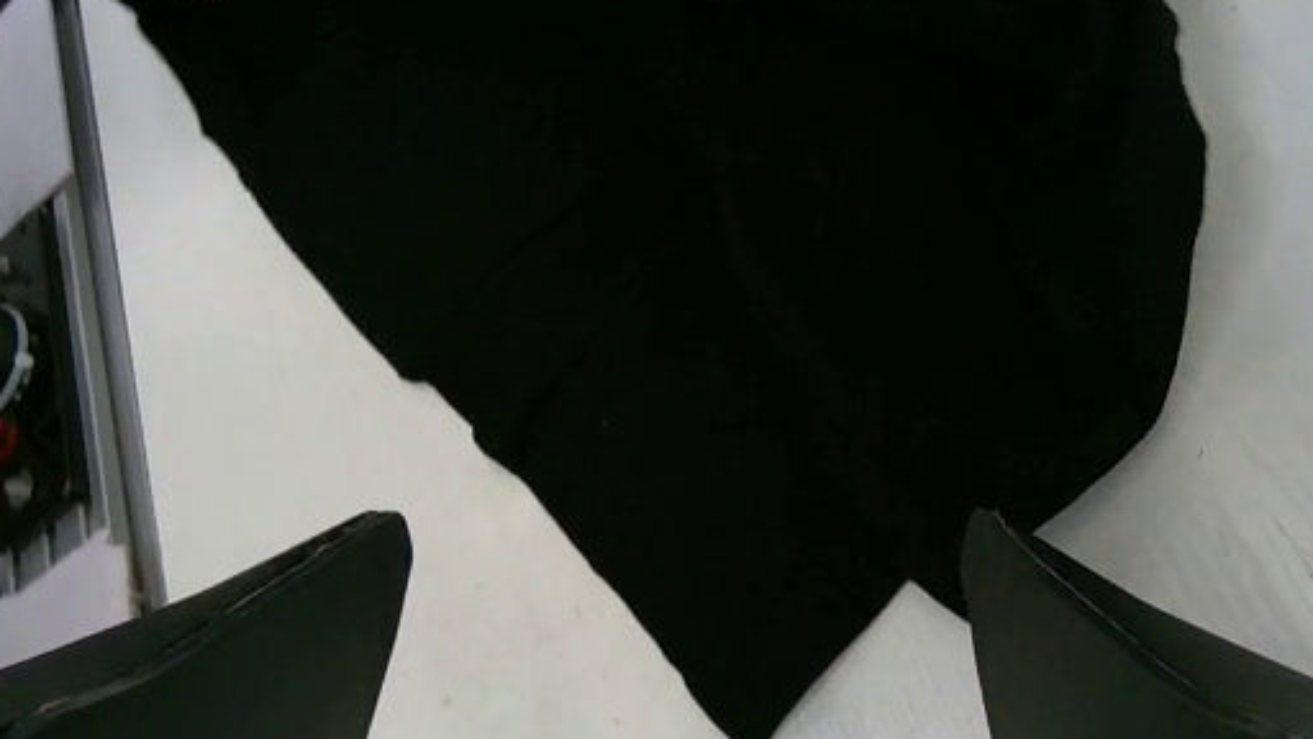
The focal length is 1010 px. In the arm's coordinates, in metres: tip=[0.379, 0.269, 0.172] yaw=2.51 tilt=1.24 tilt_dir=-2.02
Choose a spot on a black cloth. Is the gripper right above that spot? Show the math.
Black cloth: at (744, 142)
Where the gripper would land: (954, 641)
Gap right in the image: about -0.046 m
Gap up in the image: about 0.149 m
Image right, in the arm's axes = (cos(yaw), sin(yaw)) = (cos(2.51), sin(2.51)) = (-0.807, 0.590)
Image up, in the arm's axes = (-sin(yaw), cos(yaw)) = (-0.590, -0.807)
Move = gap right * image right + gap up * image up = -0.046 * (-0.807, 0.590) + 0.149 * (-0.590, -0.807) = (-0.051, -0.147) m
Target = tip + move = (0.379, 0.269) + (-0.051, -0.147) = (0.328, 0.122) m
Length of the move = sqrt((-0.051)^2 + (-0.147)^2) = 0.156 m
Lined up (within 0.02 m)? 0.156 >= 0.02, so no
